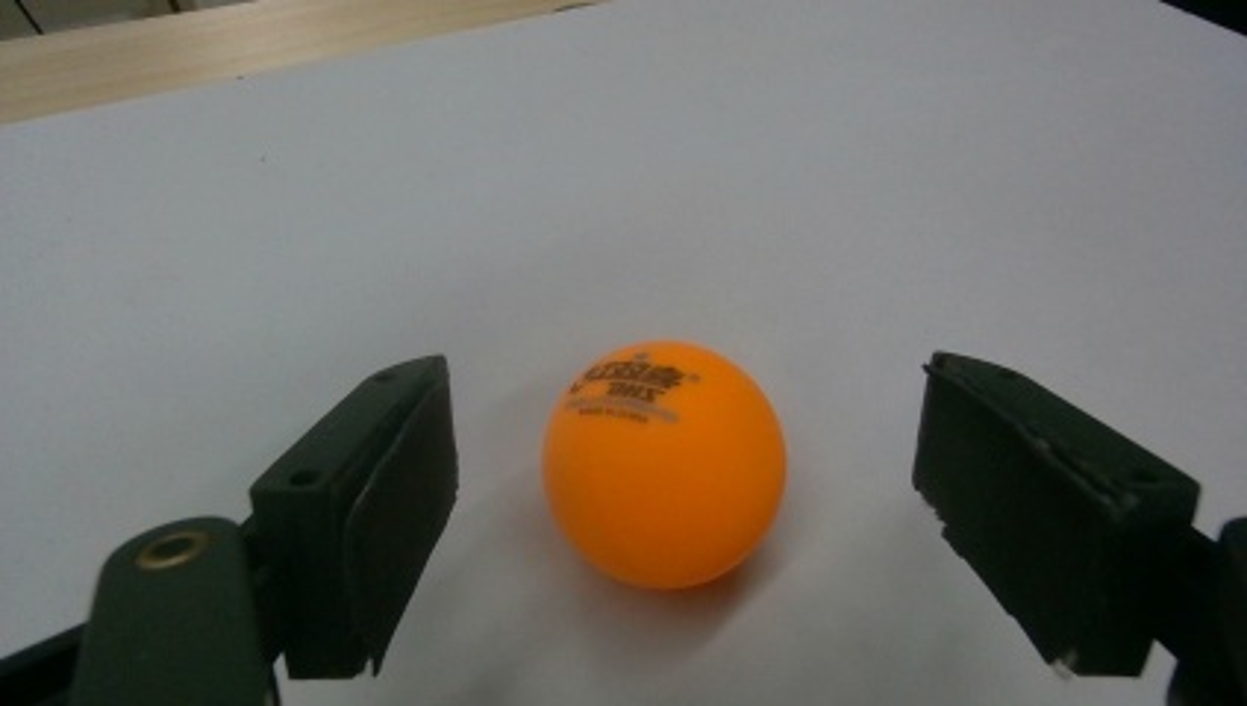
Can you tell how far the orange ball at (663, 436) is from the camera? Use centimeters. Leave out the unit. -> 9.0
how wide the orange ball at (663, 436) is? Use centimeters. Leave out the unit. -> 3.7
